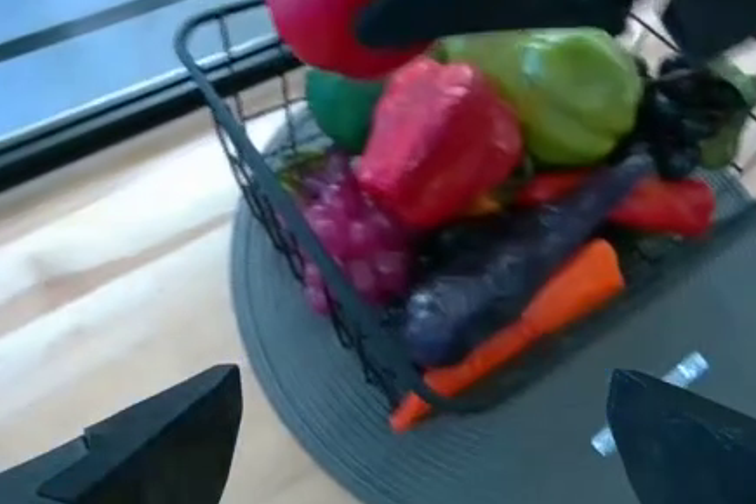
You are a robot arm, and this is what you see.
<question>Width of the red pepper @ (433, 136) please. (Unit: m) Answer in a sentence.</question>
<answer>The red pepper @ (433, 136) is approximately 0.075 m in width.</answer>
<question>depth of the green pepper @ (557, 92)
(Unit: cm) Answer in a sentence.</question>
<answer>The estimated depth of the green pepper @ (557, 92) from the camera is 26.4 cm.</answer>
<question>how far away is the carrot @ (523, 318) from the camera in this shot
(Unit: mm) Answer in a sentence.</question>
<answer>In this image, the depth of the carrot @ (523, 318) is roughly 274 mm.</answer>
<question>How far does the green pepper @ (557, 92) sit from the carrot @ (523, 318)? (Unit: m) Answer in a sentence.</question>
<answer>Going straight from the carrot @ (523, 318) to the green pepper @ (557, 92) covers 0.108 m.</answer>
